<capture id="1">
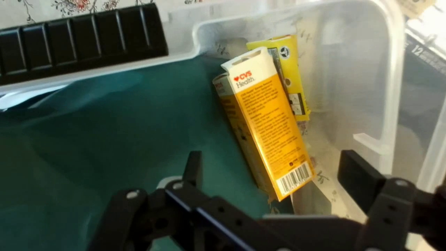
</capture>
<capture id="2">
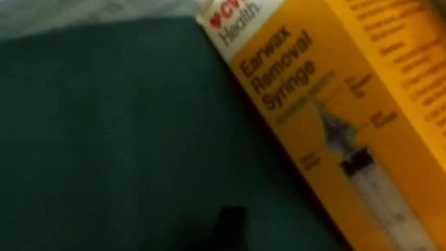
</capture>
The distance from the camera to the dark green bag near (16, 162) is 0.138m.
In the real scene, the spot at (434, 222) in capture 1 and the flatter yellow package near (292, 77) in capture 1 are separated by 0.151m, point to point.
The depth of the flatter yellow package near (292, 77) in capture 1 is 0.231m.
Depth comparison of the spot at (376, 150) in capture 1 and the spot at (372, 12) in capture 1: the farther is the spot at (376, 150) in capture 1.
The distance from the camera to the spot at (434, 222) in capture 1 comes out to 0.112m.
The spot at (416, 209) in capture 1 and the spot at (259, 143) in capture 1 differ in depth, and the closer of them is the spot at (416, 209) in capture 1.
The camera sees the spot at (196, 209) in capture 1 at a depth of 0.092m.
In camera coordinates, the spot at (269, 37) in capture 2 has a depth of 0.163m.
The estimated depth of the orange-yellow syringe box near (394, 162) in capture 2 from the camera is 0.148m.
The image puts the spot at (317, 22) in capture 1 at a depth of 0.367m.
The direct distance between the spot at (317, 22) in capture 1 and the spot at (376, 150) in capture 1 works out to 0.254m.
